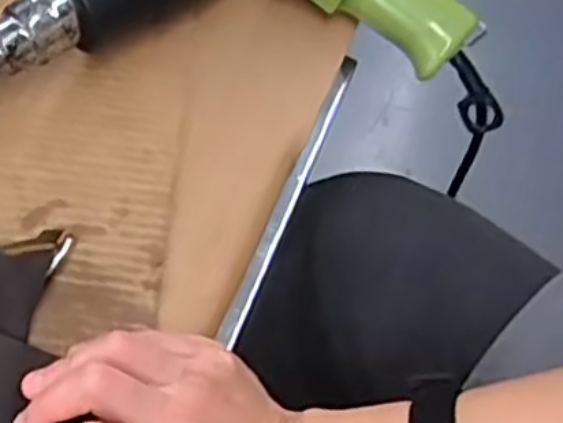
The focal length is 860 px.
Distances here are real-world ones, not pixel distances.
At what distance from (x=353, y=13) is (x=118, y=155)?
0.545ft

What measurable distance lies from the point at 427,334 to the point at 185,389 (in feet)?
0.435

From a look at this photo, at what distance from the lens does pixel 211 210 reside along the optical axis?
0.464 m

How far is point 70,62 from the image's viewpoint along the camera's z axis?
1.562 feet

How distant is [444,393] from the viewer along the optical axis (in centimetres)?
40.5

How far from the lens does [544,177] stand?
5.699ft

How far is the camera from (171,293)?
1.419 ft

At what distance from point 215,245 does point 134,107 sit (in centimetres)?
9.1

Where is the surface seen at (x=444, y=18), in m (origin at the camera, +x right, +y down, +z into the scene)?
(0.093, -0.113, 0.522)

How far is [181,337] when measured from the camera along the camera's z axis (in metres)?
0.410

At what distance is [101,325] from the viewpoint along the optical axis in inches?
16.47

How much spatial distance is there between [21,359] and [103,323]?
0.151 ft

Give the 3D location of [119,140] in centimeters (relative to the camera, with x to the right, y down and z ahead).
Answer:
(-8.9, -3.9, 46.7)

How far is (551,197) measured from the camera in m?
1.748

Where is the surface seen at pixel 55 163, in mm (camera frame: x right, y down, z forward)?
(-122, -26, 453)

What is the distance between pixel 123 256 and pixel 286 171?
11.2cm

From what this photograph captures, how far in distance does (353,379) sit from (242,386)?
2.97 inches

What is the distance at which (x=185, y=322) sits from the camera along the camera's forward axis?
1.408 ft
